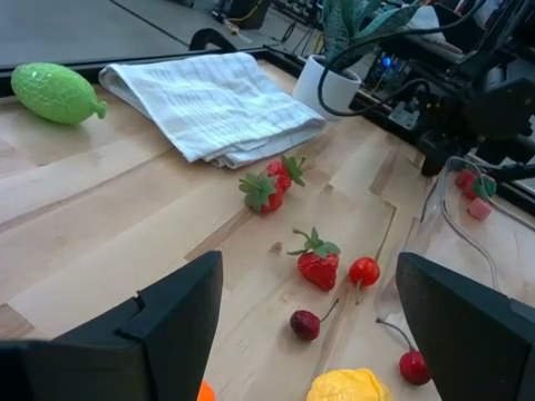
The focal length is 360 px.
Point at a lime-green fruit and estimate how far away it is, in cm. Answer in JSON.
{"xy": [54, 90], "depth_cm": 28.7}
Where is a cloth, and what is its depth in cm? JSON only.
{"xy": [229, 118], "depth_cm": 39.0}
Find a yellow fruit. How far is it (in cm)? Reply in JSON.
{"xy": [346, 384], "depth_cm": 19.1}
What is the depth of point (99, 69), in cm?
38.0
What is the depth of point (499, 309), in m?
0.070
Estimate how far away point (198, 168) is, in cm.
31.8
